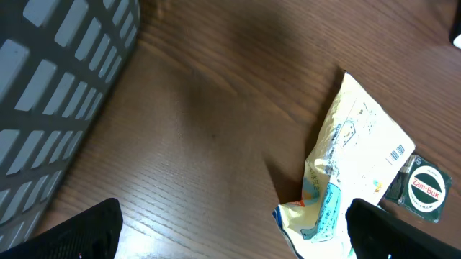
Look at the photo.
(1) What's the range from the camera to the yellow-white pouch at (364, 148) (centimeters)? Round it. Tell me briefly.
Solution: Its depth is about 25 centimeters.
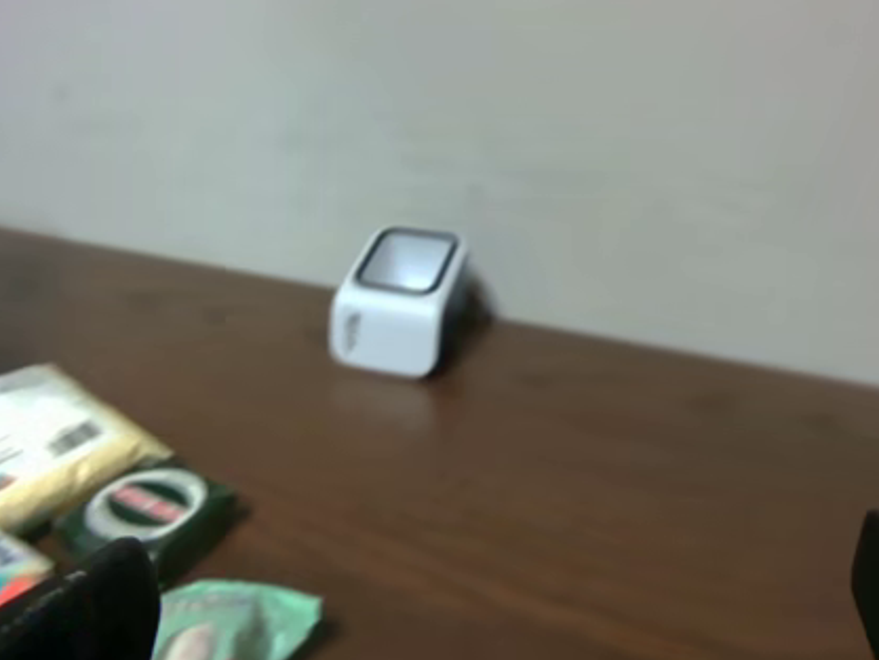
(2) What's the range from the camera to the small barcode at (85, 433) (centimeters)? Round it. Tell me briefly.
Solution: Its depth is about 38 centimeters.
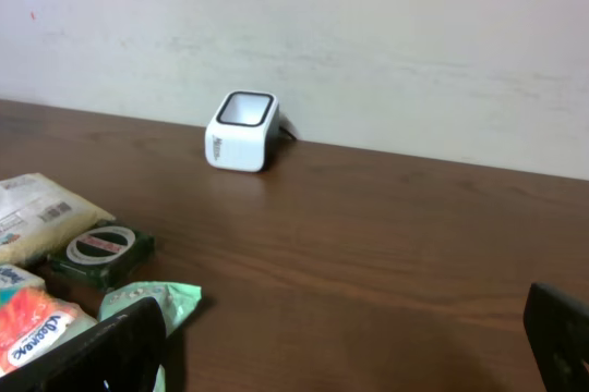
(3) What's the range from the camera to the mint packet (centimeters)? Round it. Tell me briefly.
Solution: Its depth is about 28 centimeters.
